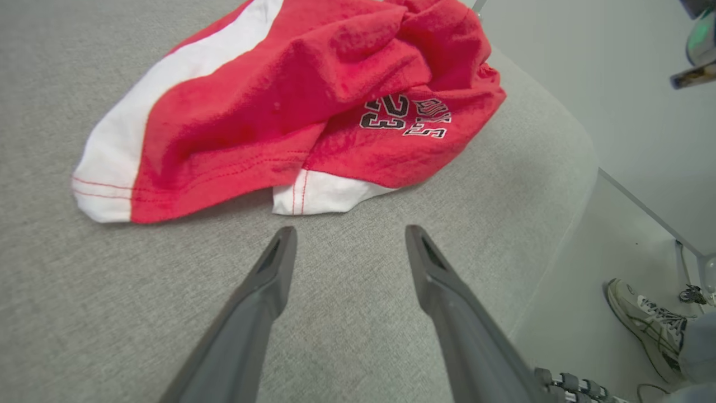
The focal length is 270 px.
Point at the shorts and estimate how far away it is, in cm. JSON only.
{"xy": [291, 95], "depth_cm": 14.0}
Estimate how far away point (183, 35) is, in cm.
21.3
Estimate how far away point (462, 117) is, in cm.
18.3
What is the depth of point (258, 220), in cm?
15.1
